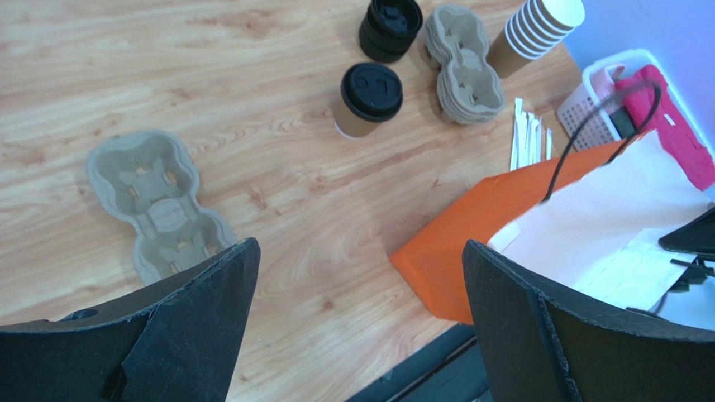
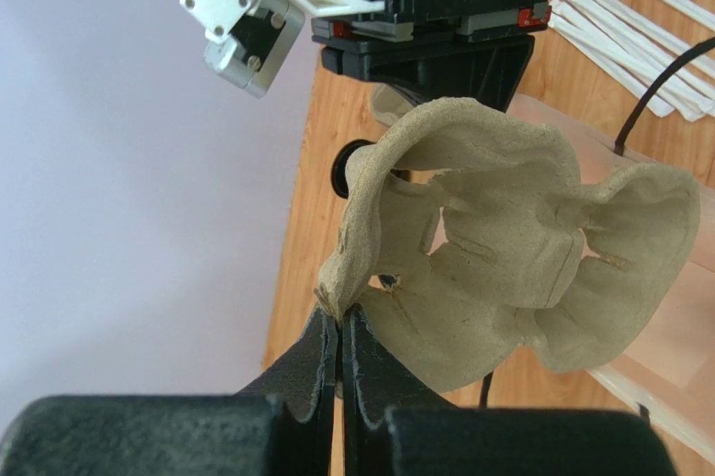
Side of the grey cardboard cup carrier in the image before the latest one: left.
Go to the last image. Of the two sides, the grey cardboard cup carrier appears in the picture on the right.
